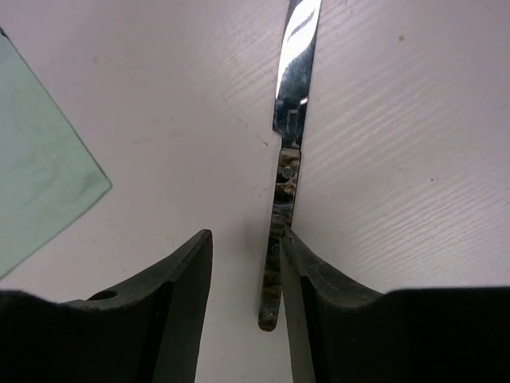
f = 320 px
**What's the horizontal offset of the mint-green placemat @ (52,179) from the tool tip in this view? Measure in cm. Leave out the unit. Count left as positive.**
13.0

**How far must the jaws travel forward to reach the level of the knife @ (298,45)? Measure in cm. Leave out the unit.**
8.4

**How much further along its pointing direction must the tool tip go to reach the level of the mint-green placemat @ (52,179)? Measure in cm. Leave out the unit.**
5.9

